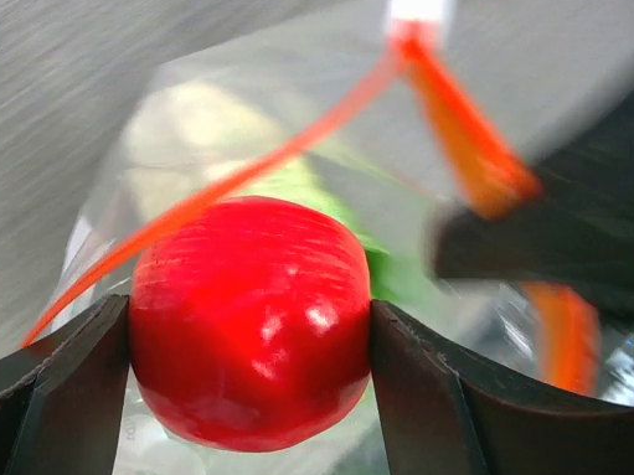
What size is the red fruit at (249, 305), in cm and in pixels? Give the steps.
Physical size ≈ 7.0 cm
Edges: (249, 197), (249, 450)
Size in the image = 450 − 197 = 253 px
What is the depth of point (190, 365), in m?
0.120
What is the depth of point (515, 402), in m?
0.073
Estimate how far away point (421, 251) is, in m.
0.377
